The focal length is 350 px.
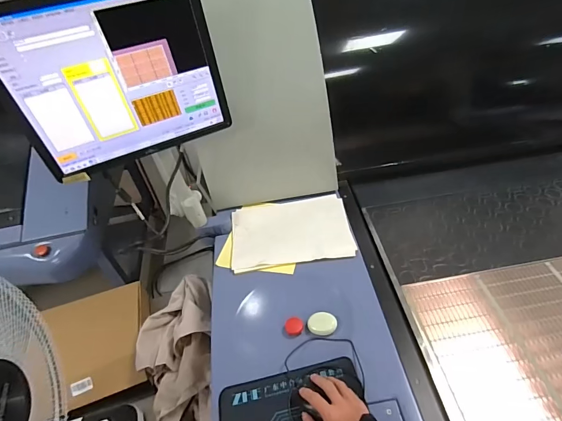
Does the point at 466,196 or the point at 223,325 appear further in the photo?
the point at 466,196

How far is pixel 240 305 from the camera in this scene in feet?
2.618

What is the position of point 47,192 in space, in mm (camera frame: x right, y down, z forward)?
(-832, -62, 1330)

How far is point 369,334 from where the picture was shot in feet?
2.313

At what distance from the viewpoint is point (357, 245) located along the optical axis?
88.3cm

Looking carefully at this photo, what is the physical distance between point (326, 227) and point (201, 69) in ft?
1.587

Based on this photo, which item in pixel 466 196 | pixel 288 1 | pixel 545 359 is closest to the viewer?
pixel 545 359

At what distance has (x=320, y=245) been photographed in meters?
0.903

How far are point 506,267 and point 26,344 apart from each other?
3.439 ft

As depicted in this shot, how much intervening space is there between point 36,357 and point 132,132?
51.5 cm

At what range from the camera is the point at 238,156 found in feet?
3.256

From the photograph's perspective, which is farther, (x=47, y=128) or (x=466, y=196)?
(x=466, y=196)

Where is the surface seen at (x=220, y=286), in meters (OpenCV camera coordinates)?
(-0.139, 0.179, 0.833)

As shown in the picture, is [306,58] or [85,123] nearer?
[85,123]

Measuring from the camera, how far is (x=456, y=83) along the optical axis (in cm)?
166.9

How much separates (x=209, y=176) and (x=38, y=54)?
0.458 m

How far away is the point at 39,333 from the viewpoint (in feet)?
2.570

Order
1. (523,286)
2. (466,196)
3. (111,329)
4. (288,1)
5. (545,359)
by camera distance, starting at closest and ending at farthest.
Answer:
(545,359), (523,286), (288,1), (466,196), (111,329)

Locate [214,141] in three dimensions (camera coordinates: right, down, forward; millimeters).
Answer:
(-172, -182, 957)

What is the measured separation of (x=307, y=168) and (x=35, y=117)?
0.624 meters

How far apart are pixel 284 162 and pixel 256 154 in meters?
0.082

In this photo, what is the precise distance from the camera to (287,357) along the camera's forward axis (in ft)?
2.296

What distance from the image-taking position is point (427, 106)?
1.688m
